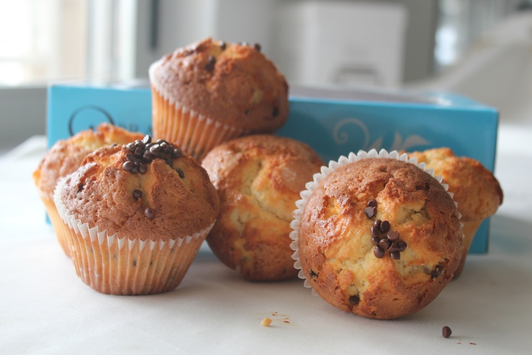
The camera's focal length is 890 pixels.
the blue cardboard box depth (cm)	47
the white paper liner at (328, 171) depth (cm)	39
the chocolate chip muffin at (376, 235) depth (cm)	35
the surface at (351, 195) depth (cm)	36
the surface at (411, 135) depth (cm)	46
